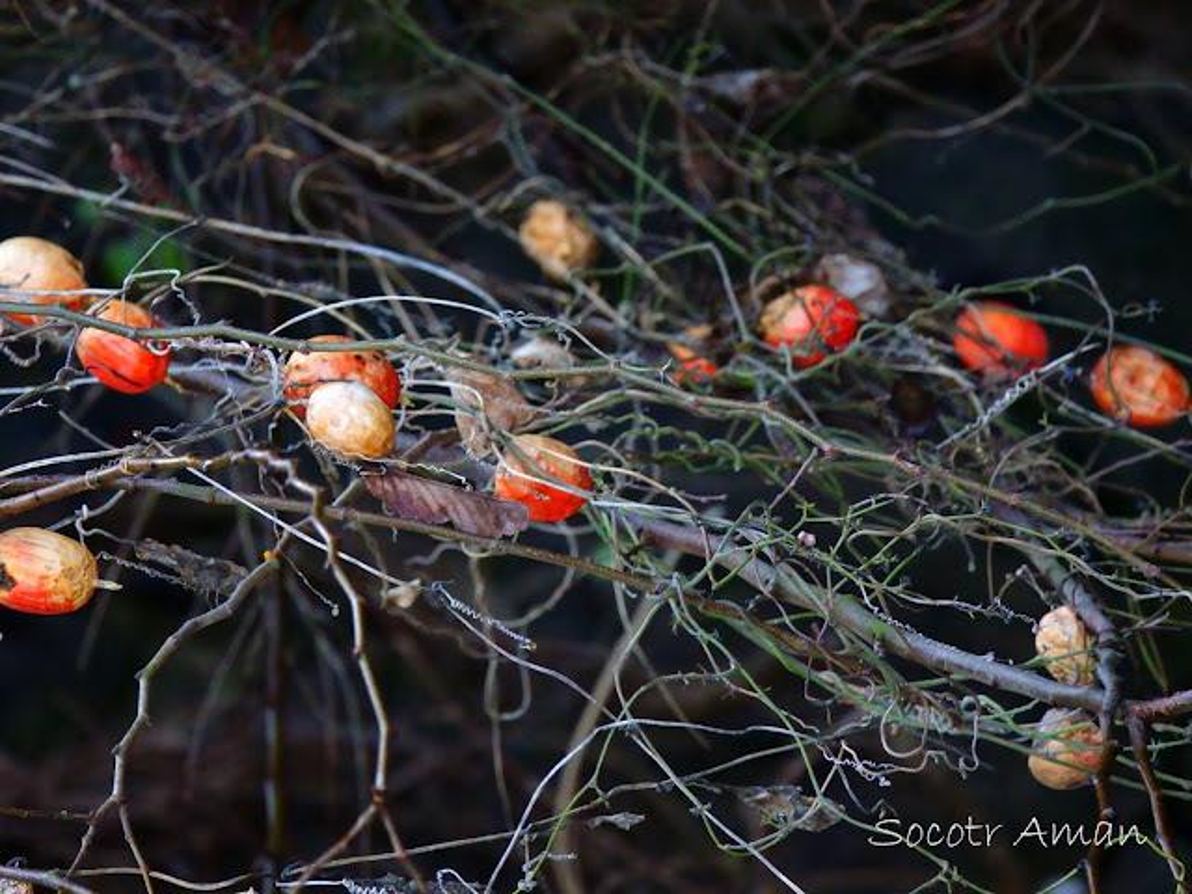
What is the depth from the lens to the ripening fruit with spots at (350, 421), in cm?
175.7
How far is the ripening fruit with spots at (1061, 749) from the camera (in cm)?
183.7
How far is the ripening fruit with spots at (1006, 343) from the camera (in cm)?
206.4
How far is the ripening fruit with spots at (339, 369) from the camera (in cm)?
179.1
